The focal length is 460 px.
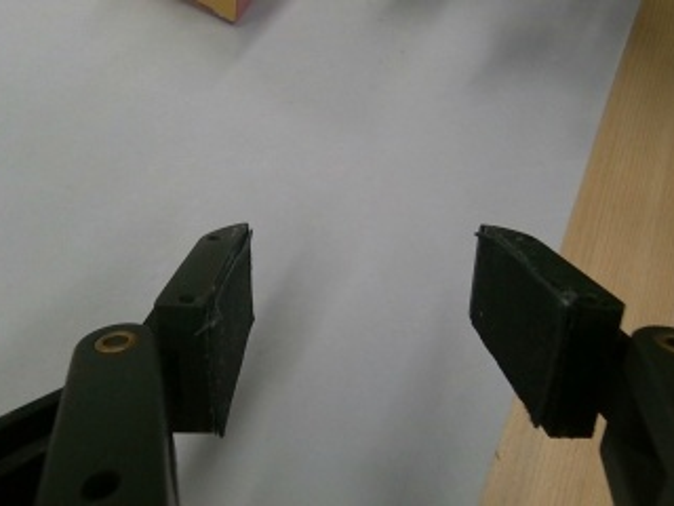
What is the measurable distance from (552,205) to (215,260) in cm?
15.6

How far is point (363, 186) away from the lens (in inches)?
6.78

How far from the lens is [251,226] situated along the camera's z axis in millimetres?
156

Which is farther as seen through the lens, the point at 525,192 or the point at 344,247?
the point at 525,192

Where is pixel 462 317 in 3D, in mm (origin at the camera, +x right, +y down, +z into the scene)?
(44, 23, 165)

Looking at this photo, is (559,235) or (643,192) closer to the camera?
(559,235)

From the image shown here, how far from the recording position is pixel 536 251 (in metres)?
0.09

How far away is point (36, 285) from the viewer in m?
0.13

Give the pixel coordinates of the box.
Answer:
(232, 11)

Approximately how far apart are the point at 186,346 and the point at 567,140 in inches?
7.82

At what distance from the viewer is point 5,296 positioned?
129 millimetres

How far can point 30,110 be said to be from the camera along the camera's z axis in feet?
0.49

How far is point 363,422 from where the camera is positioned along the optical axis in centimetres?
14.4

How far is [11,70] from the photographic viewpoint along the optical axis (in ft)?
0.50

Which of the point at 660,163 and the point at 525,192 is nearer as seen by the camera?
the point at 525,192

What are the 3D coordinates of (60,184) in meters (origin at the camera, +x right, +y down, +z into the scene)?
(-0.089, -0.022, 0.143)

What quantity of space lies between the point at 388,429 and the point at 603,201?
6.26 inches

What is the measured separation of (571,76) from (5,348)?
0.838 feet
